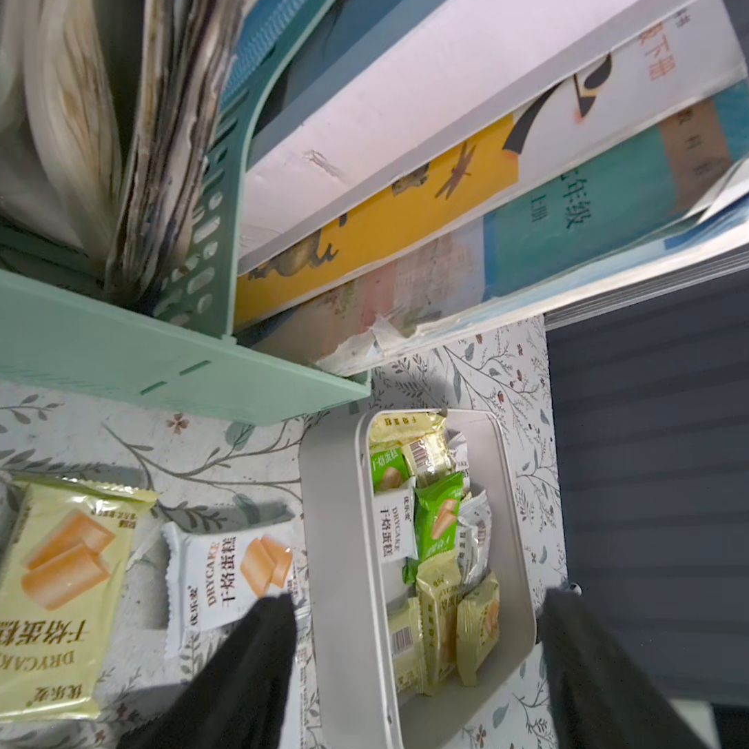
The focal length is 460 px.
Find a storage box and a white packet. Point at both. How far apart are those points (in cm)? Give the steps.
Storage box: pixel (374, 728), depth ≈ 24.7 cm
White packet: pixel (231, 568), depth ≈ 23.3 cm
Difference in the image plane ≈ 11.2 cm
Depth difference = 24.7 - 23.3 = 1.4 cm
Straight-line distance = √(difference in the image plane² + depth difference²) = √(11.2² + 1.4²) = 11.3 cm
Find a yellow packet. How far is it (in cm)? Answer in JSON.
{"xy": [48, 617], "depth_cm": 17.4}
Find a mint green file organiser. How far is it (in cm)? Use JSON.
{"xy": [57, 341], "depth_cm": 16.0}
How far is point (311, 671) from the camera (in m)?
0.27
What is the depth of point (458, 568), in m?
0.37
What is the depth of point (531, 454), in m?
0.60
